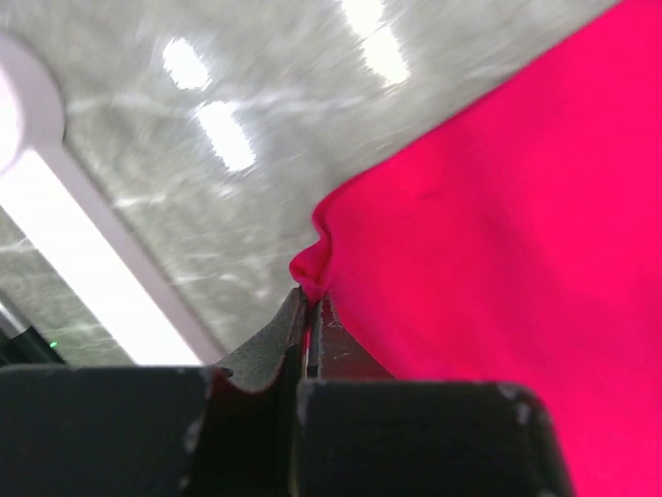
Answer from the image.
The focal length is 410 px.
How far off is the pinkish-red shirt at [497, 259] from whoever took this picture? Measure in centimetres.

The pinkish-red shirt at [497, 259] sits about 19.6 cm away.

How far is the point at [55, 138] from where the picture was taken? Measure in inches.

It's roughly 6.7 in from the lens.

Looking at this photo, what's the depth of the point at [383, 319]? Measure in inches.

It's roughly 8.2 in from the lens.

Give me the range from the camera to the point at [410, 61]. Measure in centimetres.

I'd say 16.8 cm.

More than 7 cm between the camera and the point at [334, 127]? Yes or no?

yes

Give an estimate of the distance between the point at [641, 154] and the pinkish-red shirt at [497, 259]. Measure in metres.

~0.075 m

